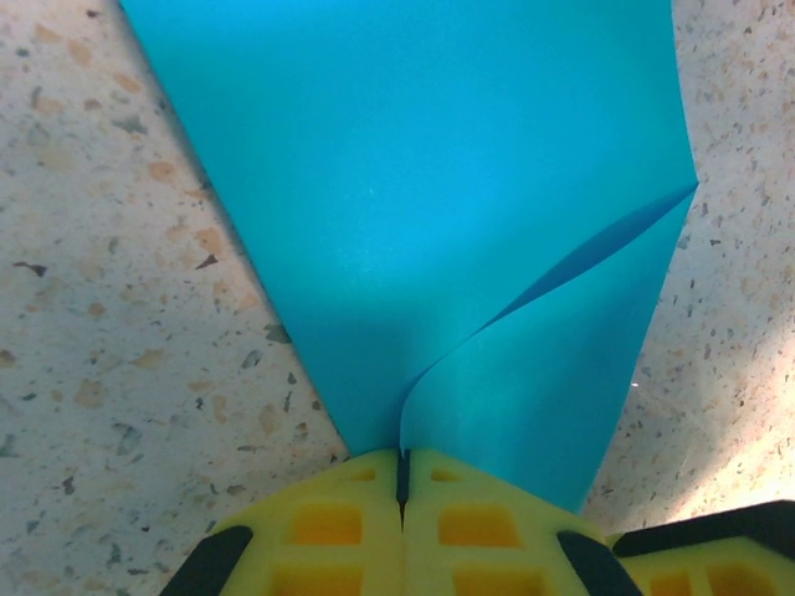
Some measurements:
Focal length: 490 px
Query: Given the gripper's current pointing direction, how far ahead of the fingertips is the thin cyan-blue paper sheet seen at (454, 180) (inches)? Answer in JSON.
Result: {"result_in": 0.7}
